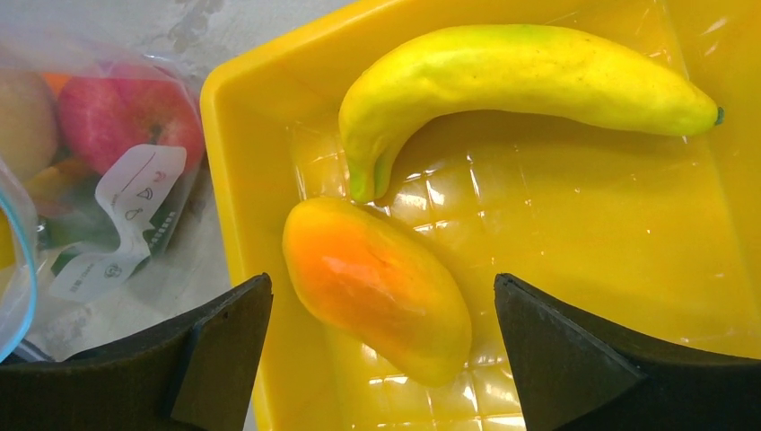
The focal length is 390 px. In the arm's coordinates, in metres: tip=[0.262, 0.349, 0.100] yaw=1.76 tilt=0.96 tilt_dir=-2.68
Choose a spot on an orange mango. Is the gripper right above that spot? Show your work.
Orange mango: at (373, 285)
Going straight down, the gripper lands at: (409, 284)
Error right in the image ≈ -0.014 m
Error up in the image ≈ 0.000 m
Image right, in the arm's axes = (cos(yaw), sin(yaw)) = (cos(1.76), sin(1.76)) = (-0.188, 0.982)
Image up, in the arm's axes = (-sin(yaw), cos(yaw)) = (-0.982, -0.188)
Move = error right * image right + error up * image up = -0.014 * (-0.188, 0.982) + 0.000 * (-0.982, -0.188) = (0.003, -0.014) m
Target = tip + move = (0.262, 0.349) + (0.003, -0.014) = (0.265, 0.335) m
Distance to move = sqrt(0.003^2 + (-0.014)^2) = 0.014 m
Lined up (within 0.02 m)? 0.014 < 0.02, so yes
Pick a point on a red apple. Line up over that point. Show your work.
Red apple: at (125, 109)
Going straight down, the gripper lands at: (409, 284)
Error right in the image ≈ -0.149 m
Error up in the image ≈ 0.093 m
Image right, in the arm's axes = (cos(yaw), sin(yaw)) = (cos(1.76), sin(1.76)) = (-0.188, 0.982)
Image up, in the arm's axes = (-sin(yaw), cos(yaw)) = (-0.982, -0.188)
Move = error right * image right + error up * image up = -0.149 * (-0.188, 0.982) + 0.093 * (-0.982, -0.188) = (-0.063, -0.164) m
Target = tip + move = (0.262, 0.349) + (-0.063, -0.164) = (0.199, 0.185) m
Distance to move = sqrt((-0.063)^2 + (-0.164)^2) = 0.176 m
Lined up before moving (within 0.02 m)? 0.176 >= 0.02, so no
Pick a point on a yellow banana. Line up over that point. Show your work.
Yellow banana: at (519, 67)
Going straight down, the gripper lands at: (409, 284)
Error right in the image ≈ 0.052 m
Error up in the image ≈ 0.081 m
Image right, in the arm's axes = (cos(yaw), sin(yaw)) = (cos(1.76), sin(1.76)) = (-0.188, 0.982)
Image up, in the arm's axes = (-sin(yaw), cos(yaw)) = (-0.982, -0.188)
Move = error right * image right + error up * image up = 0.052 * (-0.188, 0.982) + 0.081 * (-0.982, -0.188) = (-0.089, 0.036) m
Target = tip + move = (0.262, 0.349) + (-0.089, 0.036) = (0.173, 0.385) m
Distance to move = sqrt((-0.089)^2 + 0.036^2) = 0.096 m
Lined up before moving (within 0.02 m)? 0.096 >= 0.02, so no
